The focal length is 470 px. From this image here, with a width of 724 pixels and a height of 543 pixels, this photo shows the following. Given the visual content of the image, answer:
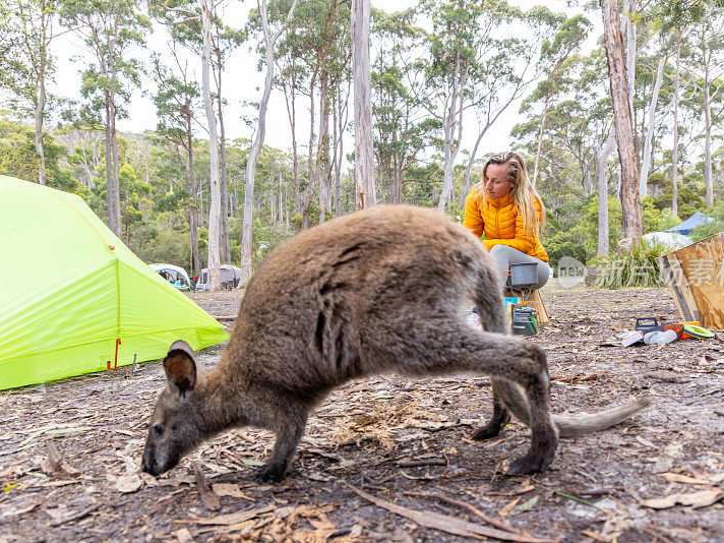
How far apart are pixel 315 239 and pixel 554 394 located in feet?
6.79

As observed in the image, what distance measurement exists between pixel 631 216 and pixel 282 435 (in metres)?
13.2

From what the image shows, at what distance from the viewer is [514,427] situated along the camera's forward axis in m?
2.71

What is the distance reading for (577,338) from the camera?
17.4 ft

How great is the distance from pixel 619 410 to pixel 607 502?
0.78 metres

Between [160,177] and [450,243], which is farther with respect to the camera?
[160,177]

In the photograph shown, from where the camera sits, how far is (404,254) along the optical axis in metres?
2.13

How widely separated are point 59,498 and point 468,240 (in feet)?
7.67

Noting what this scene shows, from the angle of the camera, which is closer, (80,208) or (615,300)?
(80,208)

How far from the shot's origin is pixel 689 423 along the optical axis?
2.39 m

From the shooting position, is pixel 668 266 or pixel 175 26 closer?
pixel 668 266

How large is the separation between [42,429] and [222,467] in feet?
5.22

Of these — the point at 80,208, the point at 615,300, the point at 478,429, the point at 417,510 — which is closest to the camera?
the point at 417,510

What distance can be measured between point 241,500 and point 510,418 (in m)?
1.53

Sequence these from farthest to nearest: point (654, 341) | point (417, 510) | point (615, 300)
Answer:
point (615, 300) > point (654, 341) > point (417, 510)

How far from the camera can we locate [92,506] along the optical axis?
7.12 ft

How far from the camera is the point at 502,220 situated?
493 cm

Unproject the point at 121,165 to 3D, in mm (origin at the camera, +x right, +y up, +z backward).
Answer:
(-20188, 8938, -40025)

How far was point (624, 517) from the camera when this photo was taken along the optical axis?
5.35 feet

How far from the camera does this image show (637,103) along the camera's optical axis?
3020 centimetres

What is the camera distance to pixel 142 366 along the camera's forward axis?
5.33 metres

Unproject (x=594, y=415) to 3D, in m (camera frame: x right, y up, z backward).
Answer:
(1.20, -0.74, -2.37)

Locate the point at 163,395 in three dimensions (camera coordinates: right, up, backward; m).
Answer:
(-1.07, -0.66, -2.55)
